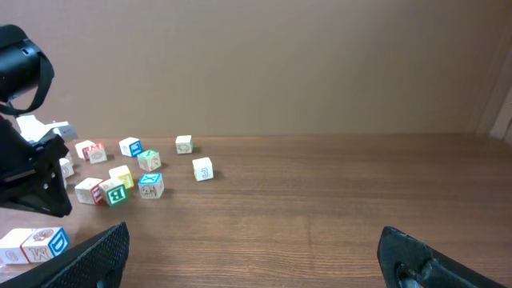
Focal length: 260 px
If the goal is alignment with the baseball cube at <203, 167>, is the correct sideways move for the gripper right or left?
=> left
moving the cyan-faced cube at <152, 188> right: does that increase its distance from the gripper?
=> no
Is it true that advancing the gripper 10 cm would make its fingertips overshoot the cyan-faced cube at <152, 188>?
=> no
